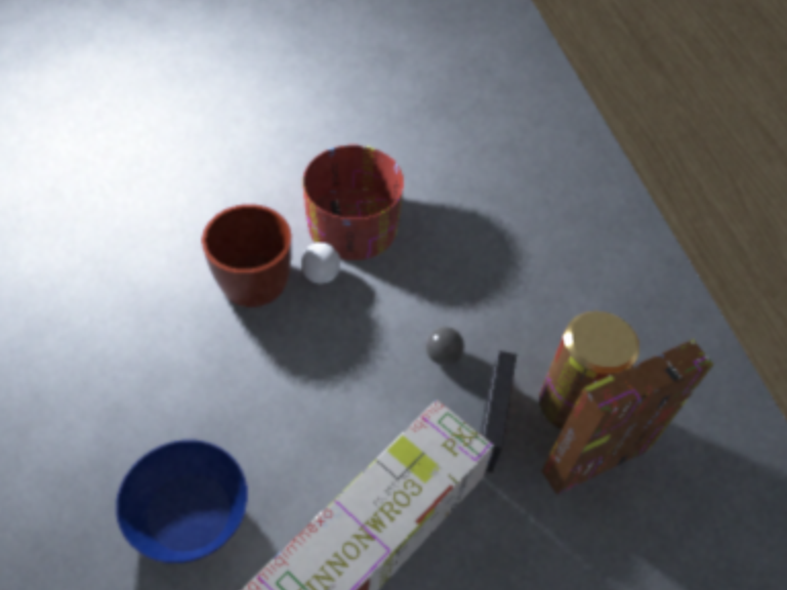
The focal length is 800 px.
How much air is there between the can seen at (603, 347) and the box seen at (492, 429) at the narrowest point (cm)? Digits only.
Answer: 3.3
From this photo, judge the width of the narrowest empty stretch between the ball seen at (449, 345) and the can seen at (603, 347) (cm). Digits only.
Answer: 8.5
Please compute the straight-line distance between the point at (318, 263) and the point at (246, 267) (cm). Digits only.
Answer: 9.1
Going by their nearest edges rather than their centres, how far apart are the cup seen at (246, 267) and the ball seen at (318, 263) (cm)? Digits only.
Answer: 1.1
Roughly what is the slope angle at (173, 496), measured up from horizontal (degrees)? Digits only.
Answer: 0
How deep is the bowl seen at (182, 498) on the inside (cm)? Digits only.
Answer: 3.2
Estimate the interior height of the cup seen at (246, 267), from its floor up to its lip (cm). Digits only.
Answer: 6.9
